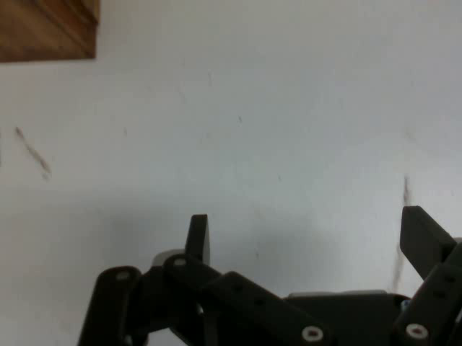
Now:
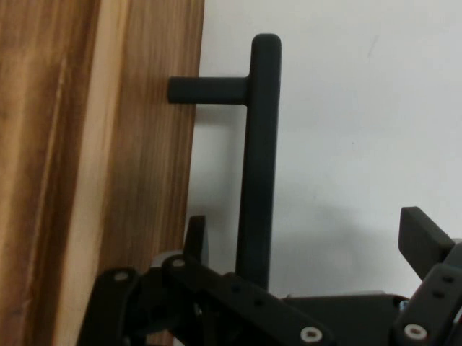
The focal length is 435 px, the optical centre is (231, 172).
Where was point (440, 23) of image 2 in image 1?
out of view
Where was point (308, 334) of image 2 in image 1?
on the gripper
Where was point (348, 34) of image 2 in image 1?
out of view
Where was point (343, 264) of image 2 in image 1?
out of view
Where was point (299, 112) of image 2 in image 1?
out of view
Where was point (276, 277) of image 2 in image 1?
out of view
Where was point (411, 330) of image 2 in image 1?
on the gripper
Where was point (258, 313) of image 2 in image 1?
on the gripper
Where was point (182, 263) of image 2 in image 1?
on the gripper
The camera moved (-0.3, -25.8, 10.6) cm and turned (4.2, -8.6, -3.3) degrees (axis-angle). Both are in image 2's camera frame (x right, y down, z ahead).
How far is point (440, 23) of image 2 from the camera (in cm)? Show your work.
Same point in image 1: out of view, so can't triangulate
Depth by eye ≈ 26.3 cm
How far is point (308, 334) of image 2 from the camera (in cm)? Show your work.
Same point in image 1: it moves with the camera, so can't triangulate
Depth by eye ≈ 9.4 cm
